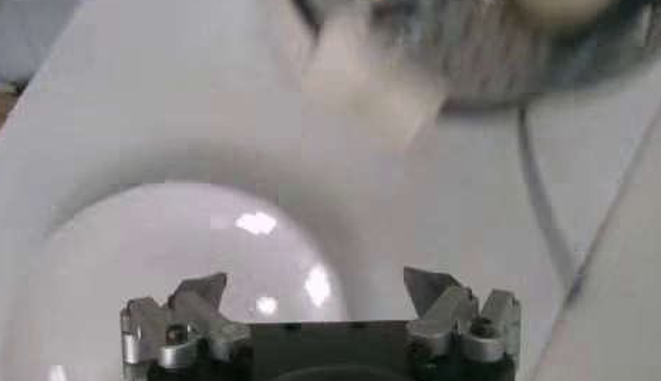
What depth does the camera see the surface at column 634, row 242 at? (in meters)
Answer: Roughly 0.556 meters.
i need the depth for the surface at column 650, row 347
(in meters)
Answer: 0.563 meters from the camera.
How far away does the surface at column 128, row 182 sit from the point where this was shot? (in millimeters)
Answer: About 431 millimeters.
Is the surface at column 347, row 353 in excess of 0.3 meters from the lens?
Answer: No
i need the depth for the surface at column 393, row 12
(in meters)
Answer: Looks like 0.333 meters.
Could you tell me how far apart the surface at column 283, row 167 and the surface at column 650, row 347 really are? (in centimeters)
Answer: Around 47.5 centimeters, point to point.
